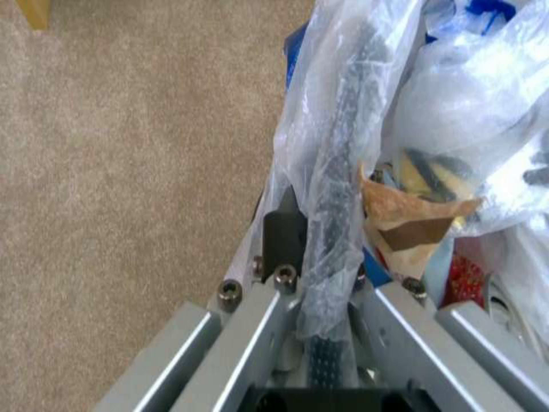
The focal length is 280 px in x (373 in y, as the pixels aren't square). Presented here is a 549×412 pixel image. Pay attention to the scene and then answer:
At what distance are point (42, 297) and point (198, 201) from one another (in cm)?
24.6

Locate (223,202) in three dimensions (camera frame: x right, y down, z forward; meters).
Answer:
(-0.084, -0.006, 0.476)

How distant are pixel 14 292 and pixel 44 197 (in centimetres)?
11.1

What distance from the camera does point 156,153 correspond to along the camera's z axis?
1.585 ft

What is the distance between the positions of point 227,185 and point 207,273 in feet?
0.390

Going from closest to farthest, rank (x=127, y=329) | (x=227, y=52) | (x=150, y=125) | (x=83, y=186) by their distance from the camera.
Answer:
(x=127, y=329) < (x=83, y=186) < (x=150, y=125) < (x=227, y=52)

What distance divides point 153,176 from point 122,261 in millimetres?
115

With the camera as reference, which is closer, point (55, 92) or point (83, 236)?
point (83, 236)

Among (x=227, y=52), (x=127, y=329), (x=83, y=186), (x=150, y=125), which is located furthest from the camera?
(x=227, y=52)

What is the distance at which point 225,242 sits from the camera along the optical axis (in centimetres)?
45.7

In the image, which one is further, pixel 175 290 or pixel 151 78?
pixel 151 78

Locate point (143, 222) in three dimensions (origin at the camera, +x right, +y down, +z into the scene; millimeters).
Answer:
(-207, 18, 445)

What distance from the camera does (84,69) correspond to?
0.510 meters

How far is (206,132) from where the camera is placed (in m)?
0.510

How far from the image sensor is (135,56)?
21.02 inches

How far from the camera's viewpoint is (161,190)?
46.5 centimetres

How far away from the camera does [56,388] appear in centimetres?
37.8

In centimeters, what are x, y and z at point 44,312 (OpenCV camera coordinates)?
(-33.0, 11.4, 39.8)

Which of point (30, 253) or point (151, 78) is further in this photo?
point (151, 78)

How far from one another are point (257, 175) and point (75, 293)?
12.32 inches

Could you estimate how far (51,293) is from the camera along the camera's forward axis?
15.90 inches

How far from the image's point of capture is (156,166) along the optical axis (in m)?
0.476

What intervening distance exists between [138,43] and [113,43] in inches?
1.82
